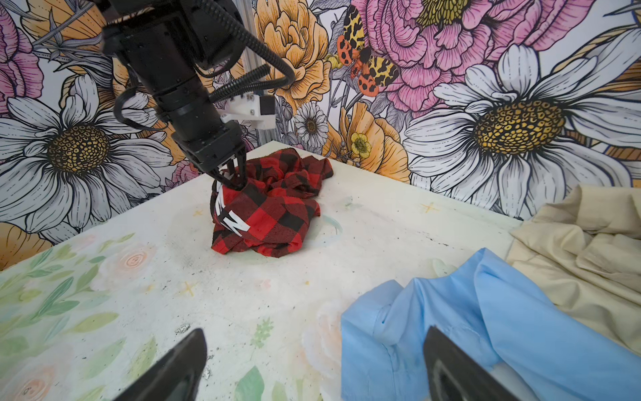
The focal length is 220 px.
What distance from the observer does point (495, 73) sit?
0.34 meters

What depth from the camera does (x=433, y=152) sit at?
0.45m

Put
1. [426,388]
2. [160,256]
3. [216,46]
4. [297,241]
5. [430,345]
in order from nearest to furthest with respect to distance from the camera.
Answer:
[430,345] < [426,388] < [216,46] < [297,241] < [160,256]

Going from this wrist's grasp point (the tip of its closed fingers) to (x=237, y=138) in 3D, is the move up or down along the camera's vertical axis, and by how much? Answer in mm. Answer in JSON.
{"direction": "up", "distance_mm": 137}

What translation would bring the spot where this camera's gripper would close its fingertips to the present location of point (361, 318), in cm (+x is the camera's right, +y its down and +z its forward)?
(5.2, 5.9, 14.9)

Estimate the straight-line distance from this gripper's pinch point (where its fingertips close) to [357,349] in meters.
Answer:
0.19

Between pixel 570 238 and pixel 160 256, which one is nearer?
pixel 570 238

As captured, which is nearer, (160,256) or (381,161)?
(160,256)

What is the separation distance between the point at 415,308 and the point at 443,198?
27.0 centimetres

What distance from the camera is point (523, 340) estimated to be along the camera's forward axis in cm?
20.8

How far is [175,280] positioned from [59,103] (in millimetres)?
388

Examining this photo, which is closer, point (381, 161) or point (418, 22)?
point (418, 22)

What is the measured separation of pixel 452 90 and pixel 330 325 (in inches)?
15.85

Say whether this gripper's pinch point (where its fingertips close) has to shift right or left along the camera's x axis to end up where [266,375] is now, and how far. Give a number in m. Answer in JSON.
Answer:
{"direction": "left", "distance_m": 0.051}

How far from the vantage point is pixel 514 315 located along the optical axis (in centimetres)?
21.5

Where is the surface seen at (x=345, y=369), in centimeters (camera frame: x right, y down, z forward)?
(3.3, 15.8, 23.9)

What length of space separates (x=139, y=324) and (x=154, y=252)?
0.14 metres

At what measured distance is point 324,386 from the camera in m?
0.23

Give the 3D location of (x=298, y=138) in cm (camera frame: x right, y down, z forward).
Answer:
(-5.0, -21.3, 71.2)

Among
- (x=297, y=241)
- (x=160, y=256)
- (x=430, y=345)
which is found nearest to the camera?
(x=430, y=345)

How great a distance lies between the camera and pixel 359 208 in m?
0.44

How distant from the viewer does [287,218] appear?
1.183 ft

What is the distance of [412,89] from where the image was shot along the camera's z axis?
1.384 feet

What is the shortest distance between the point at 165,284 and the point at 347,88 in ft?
1.67

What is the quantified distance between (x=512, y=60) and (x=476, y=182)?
0.601 feet

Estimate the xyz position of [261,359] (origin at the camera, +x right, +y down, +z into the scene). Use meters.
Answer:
(-0.060, 0.158, 0.255)

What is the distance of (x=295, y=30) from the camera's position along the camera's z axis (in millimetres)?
536
